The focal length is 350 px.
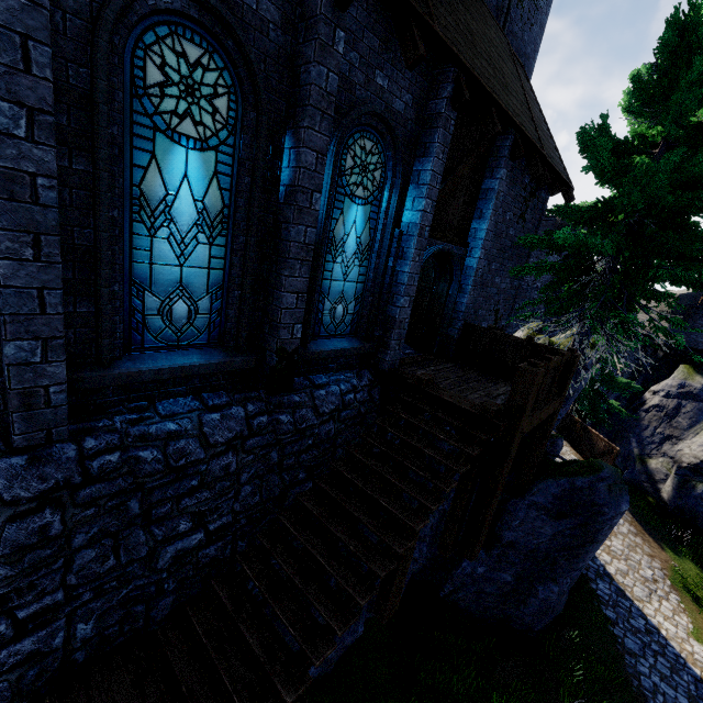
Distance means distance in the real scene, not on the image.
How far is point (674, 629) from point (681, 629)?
0.29 m

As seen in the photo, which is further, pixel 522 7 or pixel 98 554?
pixel 522 7

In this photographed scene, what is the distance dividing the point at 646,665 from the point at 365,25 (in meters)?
17.9

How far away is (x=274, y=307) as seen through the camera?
540cm

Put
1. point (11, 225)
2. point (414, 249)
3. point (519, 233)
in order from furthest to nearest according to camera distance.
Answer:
point (519, 233), point (414, 249), point (11, 225)

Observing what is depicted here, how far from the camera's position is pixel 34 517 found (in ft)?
11.8

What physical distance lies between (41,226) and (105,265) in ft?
2.35

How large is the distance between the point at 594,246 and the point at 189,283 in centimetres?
870

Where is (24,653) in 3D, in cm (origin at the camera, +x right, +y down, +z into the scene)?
(-351, 324, 378)

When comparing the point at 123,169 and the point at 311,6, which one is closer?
the point at 123,169

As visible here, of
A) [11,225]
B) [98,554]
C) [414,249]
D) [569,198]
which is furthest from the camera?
[569,198]

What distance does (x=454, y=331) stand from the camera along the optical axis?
985 centimetres

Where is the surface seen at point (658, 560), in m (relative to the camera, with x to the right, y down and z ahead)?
(12.99, 8.85, 14.87)

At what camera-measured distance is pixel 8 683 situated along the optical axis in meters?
3.74

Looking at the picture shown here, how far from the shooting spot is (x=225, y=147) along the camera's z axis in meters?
4.44

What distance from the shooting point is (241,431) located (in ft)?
17.2

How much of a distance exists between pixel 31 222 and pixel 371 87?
510 centimetres

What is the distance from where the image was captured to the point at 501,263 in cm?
1144

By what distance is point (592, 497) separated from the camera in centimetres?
879

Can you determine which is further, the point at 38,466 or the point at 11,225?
the point at 38,466

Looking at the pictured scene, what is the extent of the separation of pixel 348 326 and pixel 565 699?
38.5 feet

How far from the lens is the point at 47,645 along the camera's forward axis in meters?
3.93

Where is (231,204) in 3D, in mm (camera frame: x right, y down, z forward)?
(-1613, -1967, 4715)
